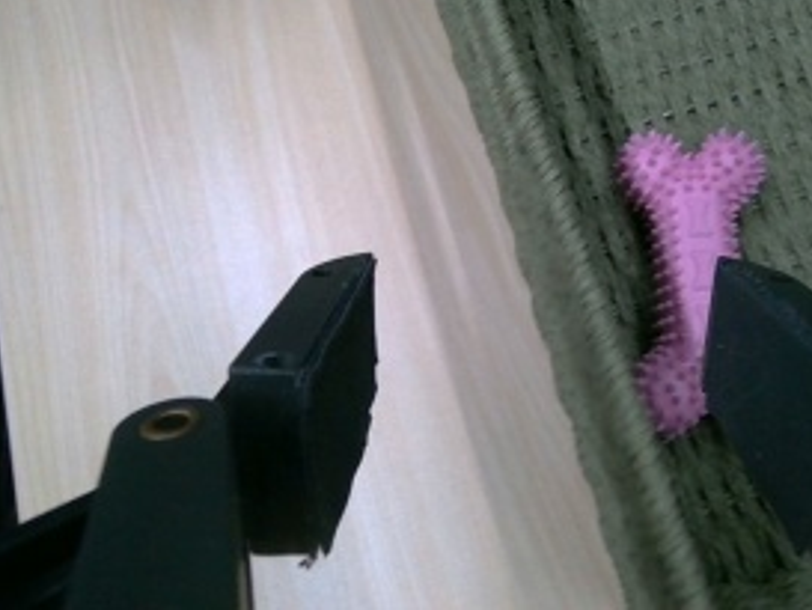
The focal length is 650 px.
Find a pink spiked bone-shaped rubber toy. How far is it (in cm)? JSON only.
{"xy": [691, 188], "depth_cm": 24.2}
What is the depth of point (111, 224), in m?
0.301
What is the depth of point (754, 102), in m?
0.281
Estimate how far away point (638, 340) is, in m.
0.258
